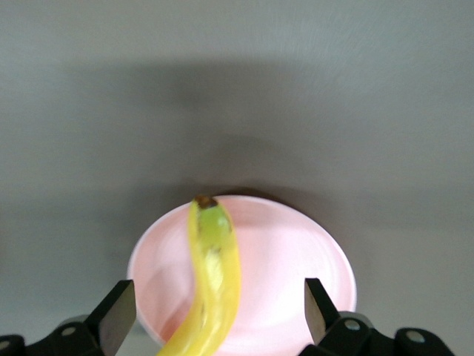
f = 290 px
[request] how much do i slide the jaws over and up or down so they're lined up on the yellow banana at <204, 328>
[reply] Left by 1.6 centimeters, down by 6.5 centimeters
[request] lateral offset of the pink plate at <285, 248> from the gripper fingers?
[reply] Right by 5.1 centimeters
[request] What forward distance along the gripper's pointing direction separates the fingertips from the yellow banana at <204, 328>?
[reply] 5.5 centimeters
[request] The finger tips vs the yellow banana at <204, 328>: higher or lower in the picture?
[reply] Higher
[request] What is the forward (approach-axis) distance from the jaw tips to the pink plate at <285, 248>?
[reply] 7.6 centimeters
